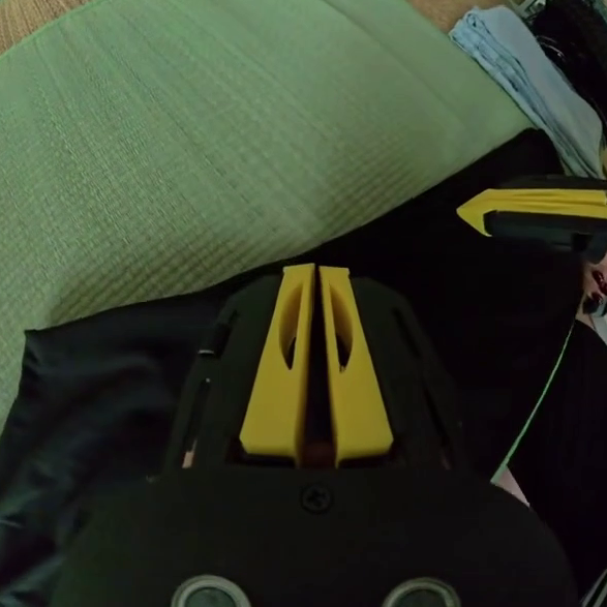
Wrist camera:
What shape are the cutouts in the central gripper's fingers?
They're elongated, rounded openings, like half ovals.
How long would a straight line from the spot at (104,196) to the green mat at (127,125) be?
I get 7.3cm.
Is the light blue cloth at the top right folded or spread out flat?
It looks folded.
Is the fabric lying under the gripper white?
No, it's black.
